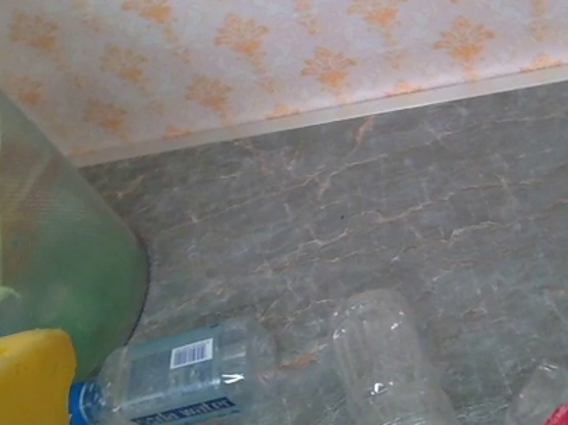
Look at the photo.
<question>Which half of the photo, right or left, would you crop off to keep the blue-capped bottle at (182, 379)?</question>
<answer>Right</answer>
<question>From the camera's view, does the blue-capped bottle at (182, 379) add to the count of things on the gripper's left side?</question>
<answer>Yes</answer>
